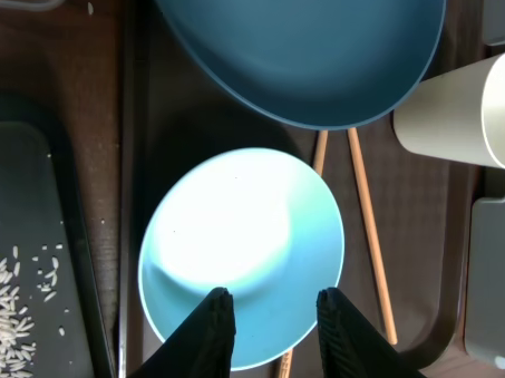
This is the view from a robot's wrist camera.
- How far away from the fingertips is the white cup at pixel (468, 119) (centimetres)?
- about 19.4 centimetres
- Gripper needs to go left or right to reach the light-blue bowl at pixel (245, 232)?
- left
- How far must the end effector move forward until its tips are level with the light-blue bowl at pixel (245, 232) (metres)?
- about 0.125 metres
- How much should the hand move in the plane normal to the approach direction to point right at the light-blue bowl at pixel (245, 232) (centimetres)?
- 1.7 centimetres left, 6.3 centimetres down
